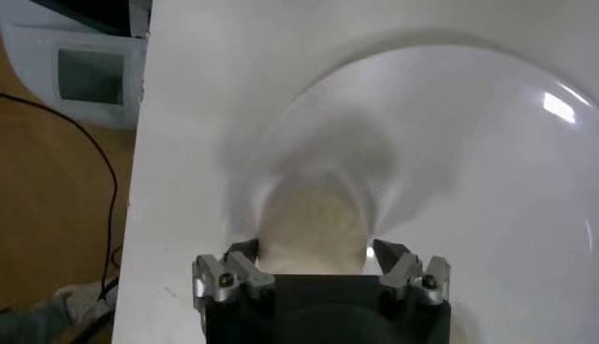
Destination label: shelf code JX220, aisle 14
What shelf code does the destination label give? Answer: JX220
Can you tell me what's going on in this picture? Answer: A robot gripper is positioned around a pale, rounded object at the edge of a white plate on a white table.
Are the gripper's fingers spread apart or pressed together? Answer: The gripper's fingers are spread apart, with a pale rounded object between them.
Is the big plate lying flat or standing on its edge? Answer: Lying flat
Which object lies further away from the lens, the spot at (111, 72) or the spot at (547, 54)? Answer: spot at (111, 72)
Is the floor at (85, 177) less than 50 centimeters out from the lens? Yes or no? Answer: no
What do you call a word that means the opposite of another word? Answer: An antonym
